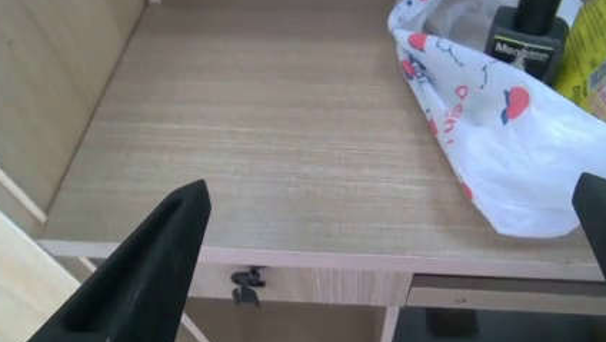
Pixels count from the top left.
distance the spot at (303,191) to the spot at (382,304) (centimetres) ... 16.4
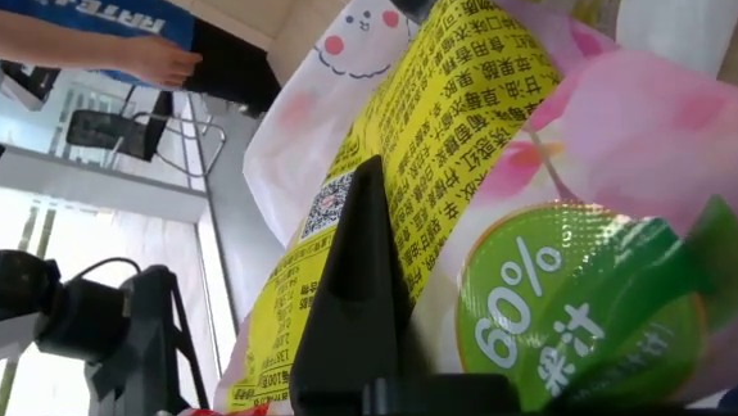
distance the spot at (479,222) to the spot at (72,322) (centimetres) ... 49.4
